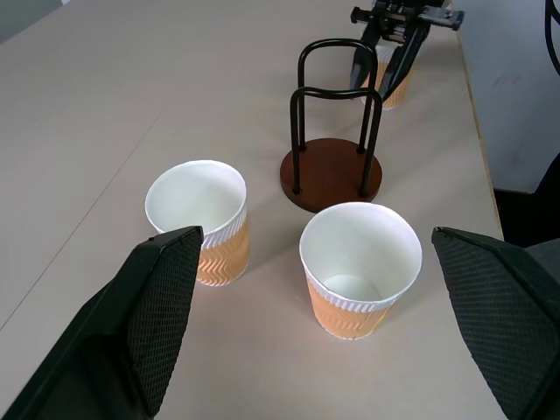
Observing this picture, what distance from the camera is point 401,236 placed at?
226mm

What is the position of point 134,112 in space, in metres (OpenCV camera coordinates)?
(-0.198, -0.137, 0.465)

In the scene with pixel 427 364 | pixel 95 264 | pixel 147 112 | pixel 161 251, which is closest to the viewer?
pixel 161 251

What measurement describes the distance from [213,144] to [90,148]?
0.511 ft

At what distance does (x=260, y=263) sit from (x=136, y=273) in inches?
9.46

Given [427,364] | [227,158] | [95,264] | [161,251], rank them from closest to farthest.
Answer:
[161,251] → [427,364] → [95,264] → [227,158]

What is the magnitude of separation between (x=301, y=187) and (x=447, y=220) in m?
0.142

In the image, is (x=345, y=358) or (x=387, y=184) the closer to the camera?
(x=345, y=358)

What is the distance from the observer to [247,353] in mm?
259

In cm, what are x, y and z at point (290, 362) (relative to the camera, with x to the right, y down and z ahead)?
(0.8, 11.1, 25.3)

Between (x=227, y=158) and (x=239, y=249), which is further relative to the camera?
(x=227, y=158)

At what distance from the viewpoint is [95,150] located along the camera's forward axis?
1.372ft

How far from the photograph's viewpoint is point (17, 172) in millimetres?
402

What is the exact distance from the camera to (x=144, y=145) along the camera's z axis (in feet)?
1.374

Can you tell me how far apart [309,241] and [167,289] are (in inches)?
6.29

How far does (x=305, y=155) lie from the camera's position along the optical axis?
377 mm

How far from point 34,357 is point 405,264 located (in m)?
0.291

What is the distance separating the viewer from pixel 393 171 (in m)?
0.365

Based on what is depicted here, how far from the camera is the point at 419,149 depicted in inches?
15.16

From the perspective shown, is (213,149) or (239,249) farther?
(213,149)

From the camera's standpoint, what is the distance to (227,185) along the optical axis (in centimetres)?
27.0

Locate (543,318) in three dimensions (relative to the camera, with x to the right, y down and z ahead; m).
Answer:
(0.048, 0.019, 0.062)

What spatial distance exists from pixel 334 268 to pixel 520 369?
20.8 centimetres
